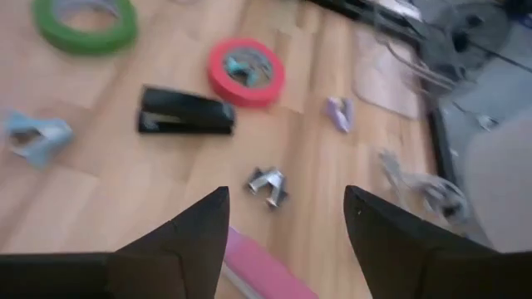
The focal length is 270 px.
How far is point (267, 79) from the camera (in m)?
0.413
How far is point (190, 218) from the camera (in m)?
0.075
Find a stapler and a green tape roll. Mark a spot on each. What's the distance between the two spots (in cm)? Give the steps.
Stapler: pixel (176, 112), depth ≈ 31.0 cm
Green tape roll: pixel (76, 41), depth ≈ 33.9 cm
Gap in the image plane ≈ 16.7 cm
Depth gap = 33.9 - 31.0 = 2.9 cm
Distance = sqrt(gap in the image plane^2 + depth gap^2) = sqrt(16.7^2 + 2.9^2) = 16.9 cm
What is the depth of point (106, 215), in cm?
28.0
